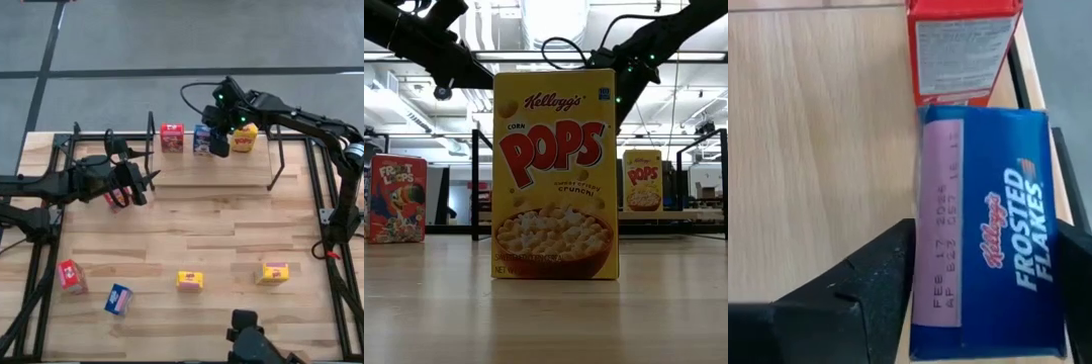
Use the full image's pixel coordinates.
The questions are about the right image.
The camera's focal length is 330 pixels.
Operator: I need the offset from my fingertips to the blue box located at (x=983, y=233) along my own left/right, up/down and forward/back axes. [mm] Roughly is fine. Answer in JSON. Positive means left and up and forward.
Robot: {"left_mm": 4, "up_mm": 13, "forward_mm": -20}
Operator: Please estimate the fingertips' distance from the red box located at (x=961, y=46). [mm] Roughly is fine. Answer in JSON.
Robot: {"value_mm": 73}
